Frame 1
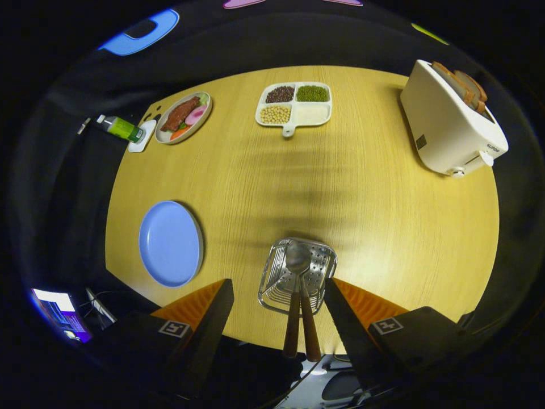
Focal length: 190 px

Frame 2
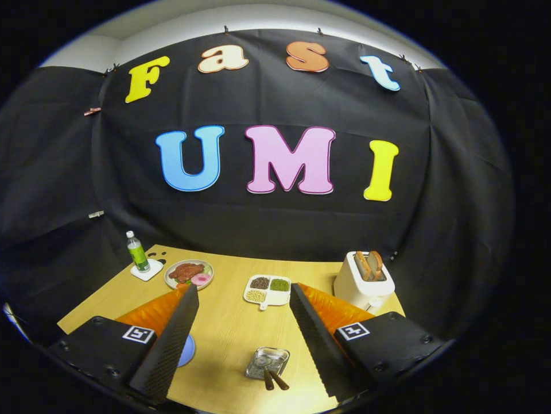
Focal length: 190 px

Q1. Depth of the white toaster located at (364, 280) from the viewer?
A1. About 17.2 in

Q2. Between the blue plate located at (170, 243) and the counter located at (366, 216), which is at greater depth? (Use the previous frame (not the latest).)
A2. The blue plate

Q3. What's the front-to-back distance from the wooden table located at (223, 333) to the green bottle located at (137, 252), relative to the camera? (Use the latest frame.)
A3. About 7.6 in

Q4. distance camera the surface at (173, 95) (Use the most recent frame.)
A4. About 24.5 in

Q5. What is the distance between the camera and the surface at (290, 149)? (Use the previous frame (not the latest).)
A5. About 13.2 in

